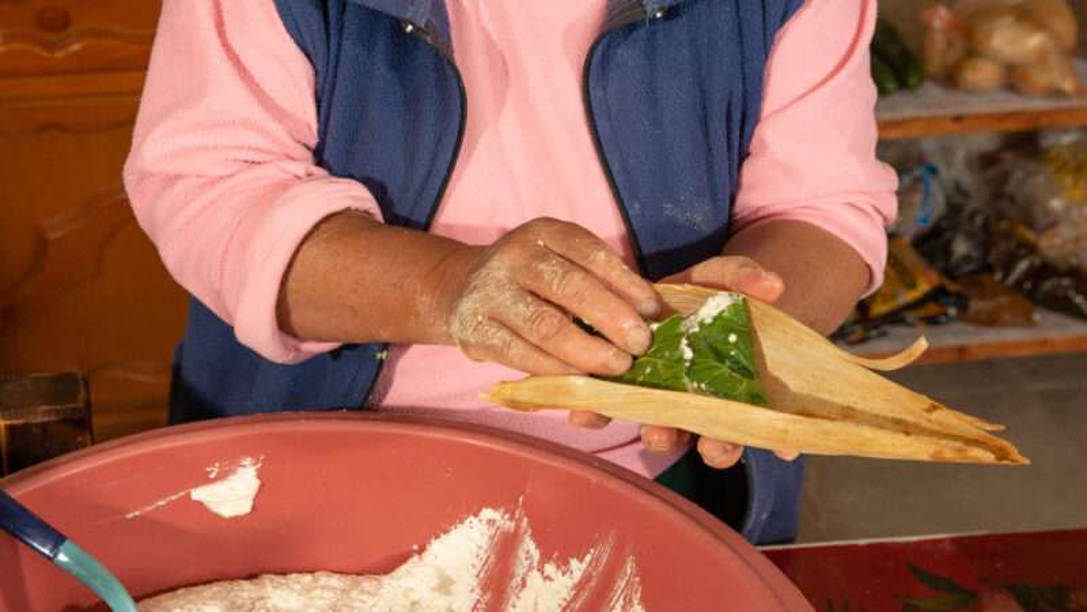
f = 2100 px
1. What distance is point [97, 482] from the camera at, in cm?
about 110.3cm
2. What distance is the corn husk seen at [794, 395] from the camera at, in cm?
about 110.4cm
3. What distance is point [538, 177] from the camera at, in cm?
about 126.8cm
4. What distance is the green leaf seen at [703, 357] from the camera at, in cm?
about 105.0cm
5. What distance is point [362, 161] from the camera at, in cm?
about 125.5cm
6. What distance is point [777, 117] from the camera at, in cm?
about 130.4cm
